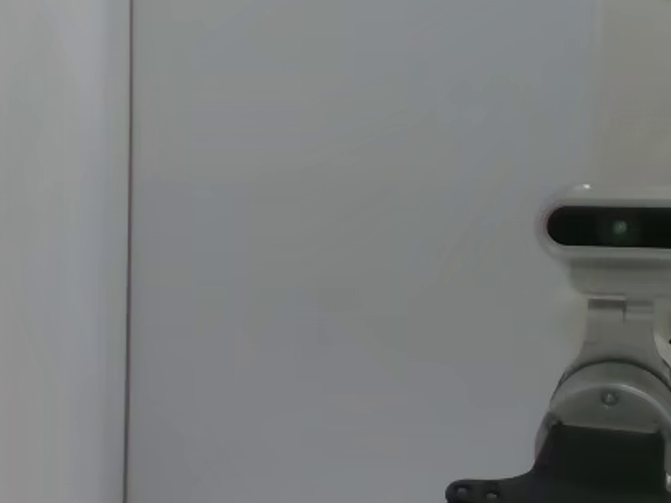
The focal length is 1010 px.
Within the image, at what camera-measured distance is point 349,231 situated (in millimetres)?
772

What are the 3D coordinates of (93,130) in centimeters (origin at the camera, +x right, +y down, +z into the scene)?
(-17.5, -8.8, 75.1)

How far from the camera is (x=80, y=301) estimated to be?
2.435ft

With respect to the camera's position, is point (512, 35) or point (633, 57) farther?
point (633, 57)

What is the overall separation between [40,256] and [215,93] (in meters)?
0.188

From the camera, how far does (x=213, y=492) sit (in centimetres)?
80.2

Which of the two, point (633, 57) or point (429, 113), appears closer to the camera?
point (429, 113)

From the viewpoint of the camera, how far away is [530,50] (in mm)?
741

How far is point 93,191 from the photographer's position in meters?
0.751

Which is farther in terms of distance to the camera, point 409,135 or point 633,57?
point 633,57

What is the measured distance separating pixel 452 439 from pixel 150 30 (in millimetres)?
389

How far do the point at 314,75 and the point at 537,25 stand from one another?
0.557 ft

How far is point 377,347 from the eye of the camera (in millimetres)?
772

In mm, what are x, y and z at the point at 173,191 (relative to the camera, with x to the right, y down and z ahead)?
(-125, -46, 795)

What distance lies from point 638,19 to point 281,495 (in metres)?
0.875

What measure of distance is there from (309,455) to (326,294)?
0.415ft

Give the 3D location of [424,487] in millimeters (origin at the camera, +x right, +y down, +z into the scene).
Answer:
(68, 181, 770)

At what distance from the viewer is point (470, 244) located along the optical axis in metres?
0.755

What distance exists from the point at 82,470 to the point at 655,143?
90.7cm

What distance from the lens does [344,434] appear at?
0.780 metres

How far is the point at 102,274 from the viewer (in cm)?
76.9
